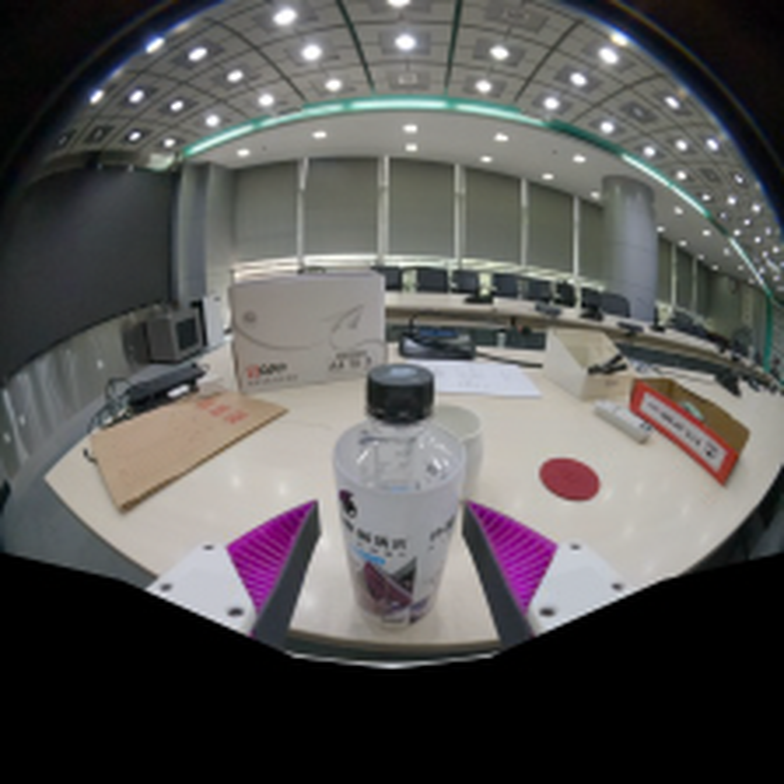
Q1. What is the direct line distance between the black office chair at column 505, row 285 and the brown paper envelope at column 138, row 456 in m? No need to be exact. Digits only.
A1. 5.43

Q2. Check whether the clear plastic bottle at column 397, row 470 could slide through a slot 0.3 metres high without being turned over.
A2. yes

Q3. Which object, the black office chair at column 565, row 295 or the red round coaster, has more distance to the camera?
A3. black office chair

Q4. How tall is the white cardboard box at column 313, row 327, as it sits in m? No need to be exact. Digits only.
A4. 0.21

